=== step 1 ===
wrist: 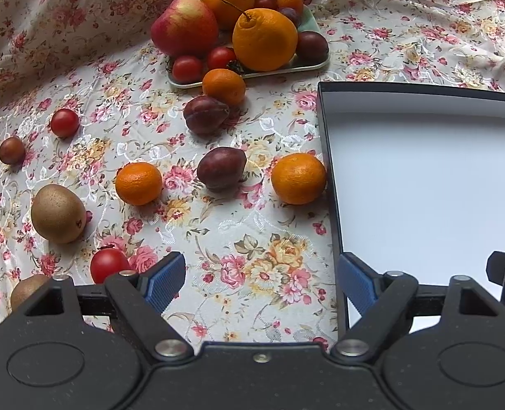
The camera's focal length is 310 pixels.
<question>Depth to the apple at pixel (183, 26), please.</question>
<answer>26.6 cm.</answer>
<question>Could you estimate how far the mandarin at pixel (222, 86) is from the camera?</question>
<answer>26.0 cm.</answer>
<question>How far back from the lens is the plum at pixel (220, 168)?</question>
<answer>23.1 cm.</answer>
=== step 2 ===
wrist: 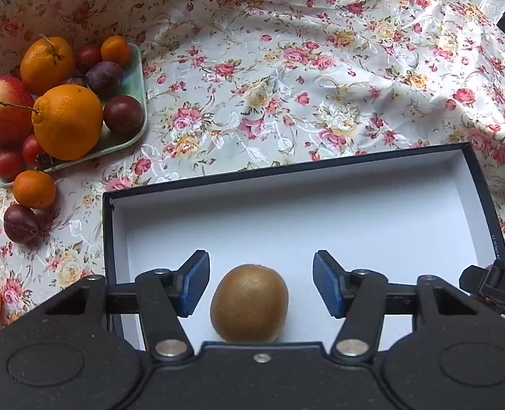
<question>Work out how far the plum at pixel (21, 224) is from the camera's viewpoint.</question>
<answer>20.7 cm.</answer>
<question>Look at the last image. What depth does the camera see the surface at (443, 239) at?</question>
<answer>24.0 cm.</answer>
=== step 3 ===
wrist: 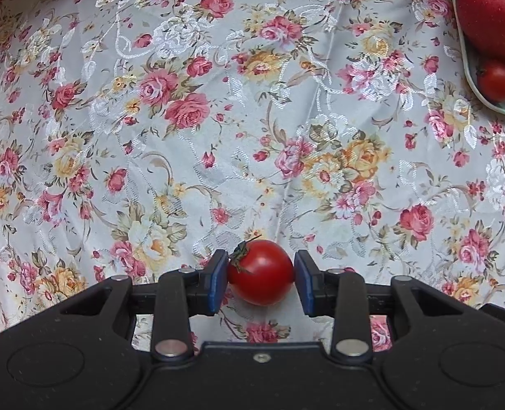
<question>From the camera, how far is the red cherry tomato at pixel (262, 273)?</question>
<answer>14.1 cm.</answer>
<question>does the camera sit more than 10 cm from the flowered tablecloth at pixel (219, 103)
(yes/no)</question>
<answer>Yes.</answer>
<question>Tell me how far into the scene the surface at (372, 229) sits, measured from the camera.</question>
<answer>17.5 cm.</answer>
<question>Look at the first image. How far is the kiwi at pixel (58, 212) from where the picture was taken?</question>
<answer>22.0 cm.</answer>
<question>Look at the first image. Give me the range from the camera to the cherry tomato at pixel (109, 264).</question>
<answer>20.9 cm.</answer>
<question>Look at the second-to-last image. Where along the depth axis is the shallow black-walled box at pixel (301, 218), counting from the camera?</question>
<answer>24.1 cm.</answer>
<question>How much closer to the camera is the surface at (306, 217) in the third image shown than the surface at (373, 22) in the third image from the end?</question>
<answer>15.7 cm.</answer>
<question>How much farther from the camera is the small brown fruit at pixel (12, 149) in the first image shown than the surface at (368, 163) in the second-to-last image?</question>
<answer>4.5 cm.</answer>
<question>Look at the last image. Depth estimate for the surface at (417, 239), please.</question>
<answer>17.4 cm.</answer>
